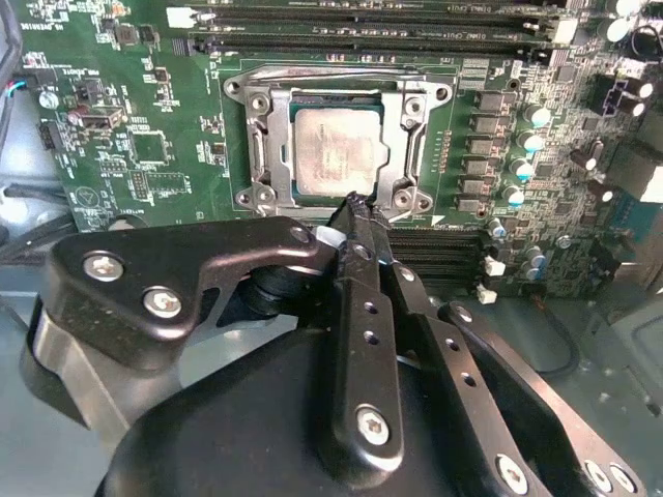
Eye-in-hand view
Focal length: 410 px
Say how much deeper the spot at column 589, row 297 sits than the cpu at column 341, row 154. -> 5.4cm.
Say how much deeper the spot at column 185, row 137 sits than the spot at column 461, row 431. -> 12.9cm.
Say how much deeper the spot at column 128, row 80 sits than the spot at column 467, row 322. -> 7.3cm.
Say how much deeper the spot at column 653, row 386 sits than the spot at column 250, row 273. -> 6.8cm.
